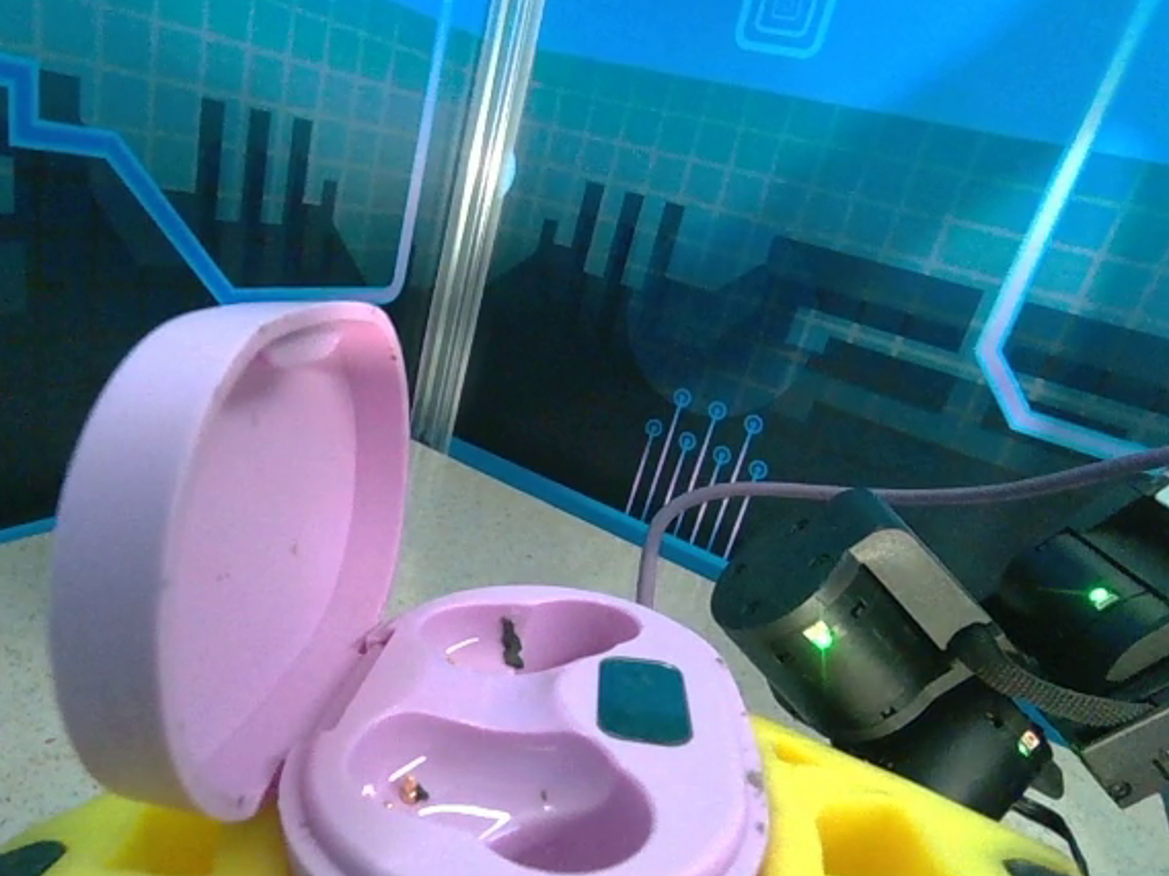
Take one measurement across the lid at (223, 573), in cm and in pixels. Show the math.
Actual span ≈ 3.6 cm
Edge pixels: (200, 808), (250, 305)
Span in the image = sqrt((250 - 200)^2 + (808 - 305)^2) = 505 px
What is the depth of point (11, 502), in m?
0.561
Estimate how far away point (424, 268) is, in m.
0.839
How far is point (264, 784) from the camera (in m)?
0.063
